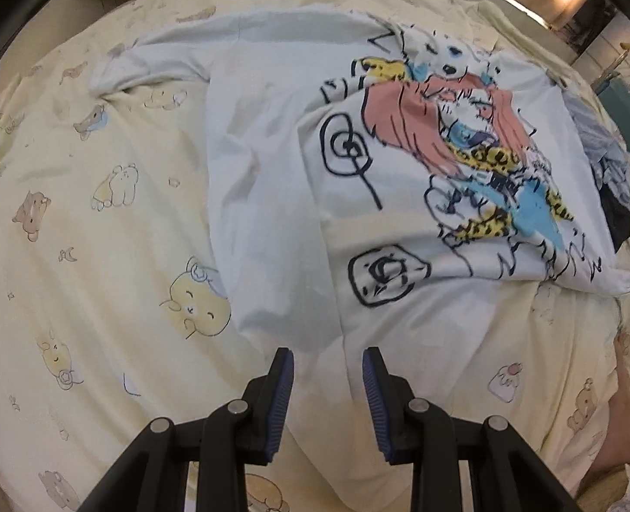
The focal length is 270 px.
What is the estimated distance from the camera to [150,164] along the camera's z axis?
179 millimetres

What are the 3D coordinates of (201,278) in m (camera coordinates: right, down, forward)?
(-0.074, 0.013, 0.162)

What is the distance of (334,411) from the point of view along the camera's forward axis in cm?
13.5

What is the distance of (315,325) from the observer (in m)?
0.155

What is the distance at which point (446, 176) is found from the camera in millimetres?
191

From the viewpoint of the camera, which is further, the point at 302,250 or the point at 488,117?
the point at 488,117

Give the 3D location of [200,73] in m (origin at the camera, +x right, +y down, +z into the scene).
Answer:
(-0.121, -0.192, 0.208)

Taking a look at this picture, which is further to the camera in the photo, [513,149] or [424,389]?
[513,149]

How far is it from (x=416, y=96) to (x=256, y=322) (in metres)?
0.232

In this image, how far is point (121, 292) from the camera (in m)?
0.148

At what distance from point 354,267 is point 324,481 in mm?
146

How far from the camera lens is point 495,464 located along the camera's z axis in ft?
0.133

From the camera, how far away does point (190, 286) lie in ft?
0.522

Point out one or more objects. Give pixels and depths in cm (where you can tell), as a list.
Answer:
- pale yellow sheet [89,240]
- white T-shirt [275,188]: 17.6 cm

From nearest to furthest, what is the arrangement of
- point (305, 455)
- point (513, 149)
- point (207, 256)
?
point (305, 455), point (207, 256), point (513, 149)

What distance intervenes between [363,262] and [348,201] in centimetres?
4.4

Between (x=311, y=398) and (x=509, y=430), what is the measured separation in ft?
0.371

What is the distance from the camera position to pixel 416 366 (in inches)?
5.63
